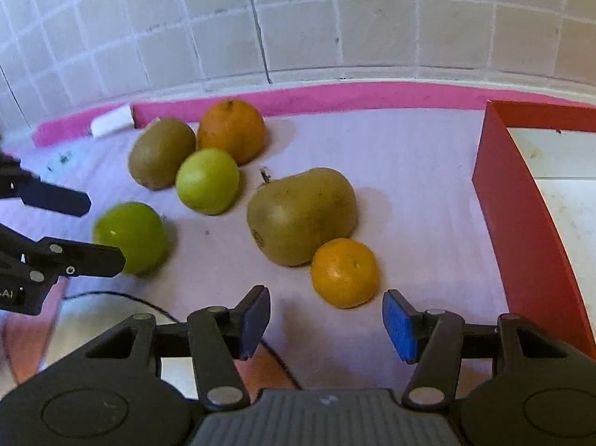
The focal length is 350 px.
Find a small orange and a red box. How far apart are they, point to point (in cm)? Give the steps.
Small orange: at (345, 272), depth ≈ 17.5 cm
Red box: at (526, 217), depth ≈ 15.0 cm
Offset in the image plane ≈ 9.3 cm
Depth offset = 17.5 - 15.0 = 2.5 cm
Total distance = √(offset in the image plane² + depth offset²) = √(9.3² + 2.5²) = 9.6 cm
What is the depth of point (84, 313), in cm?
19.4
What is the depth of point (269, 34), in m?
0.307
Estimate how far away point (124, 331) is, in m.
0.076
